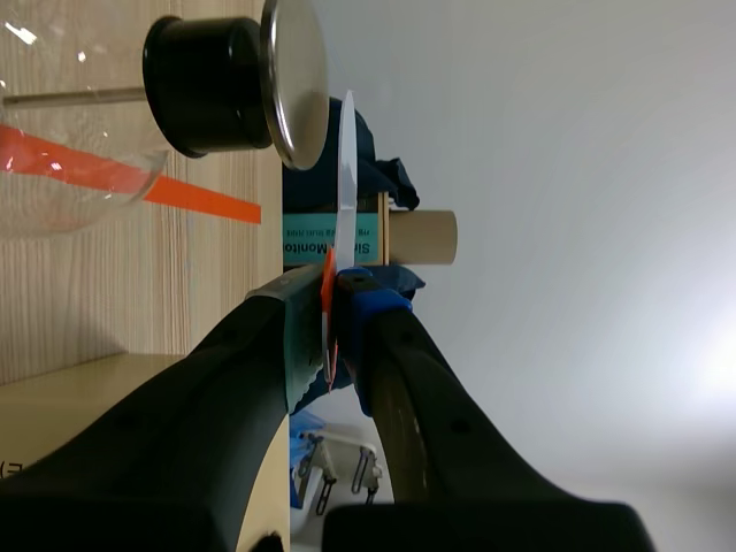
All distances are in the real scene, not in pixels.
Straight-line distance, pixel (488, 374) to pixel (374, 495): 1179 millimetres.
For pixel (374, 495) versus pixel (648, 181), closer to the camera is pixel (648, 181).
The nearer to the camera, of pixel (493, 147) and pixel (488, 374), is pixel (493, 147).
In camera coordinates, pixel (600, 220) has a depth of 1106 millimetres.
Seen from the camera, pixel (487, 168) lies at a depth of 1057 millimetres.
